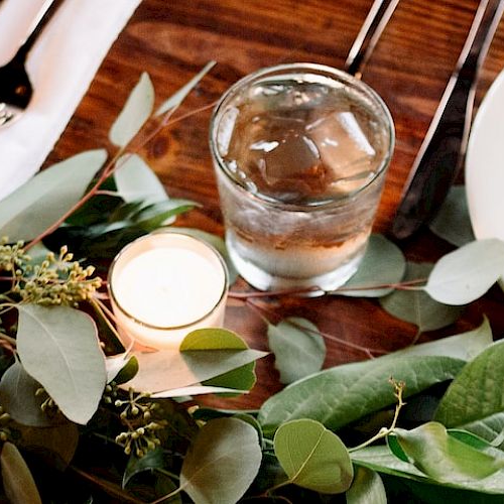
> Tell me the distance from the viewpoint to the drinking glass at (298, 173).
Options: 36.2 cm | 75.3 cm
75.3 cm
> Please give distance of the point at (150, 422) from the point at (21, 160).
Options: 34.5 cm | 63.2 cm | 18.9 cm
18.9 cm
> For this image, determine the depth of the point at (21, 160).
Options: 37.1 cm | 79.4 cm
79.4 cm
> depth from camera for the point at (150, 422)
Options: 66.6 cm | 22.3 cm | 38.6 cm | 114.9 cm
66.6 cm
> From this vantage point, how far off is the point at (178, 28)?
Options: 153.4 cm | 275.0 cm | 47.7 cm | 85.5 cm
85.5 cm
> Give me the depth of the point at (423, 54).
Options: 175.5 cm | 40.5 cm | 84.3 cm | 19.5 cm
84.3 cm
